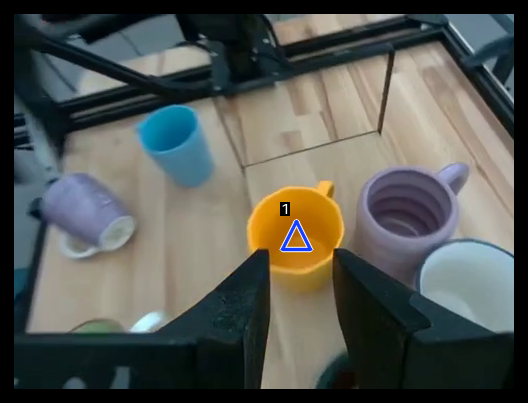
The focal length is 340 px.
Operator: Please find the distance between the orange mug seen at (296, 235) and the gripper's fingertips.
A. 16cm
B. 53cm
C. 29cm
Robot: C
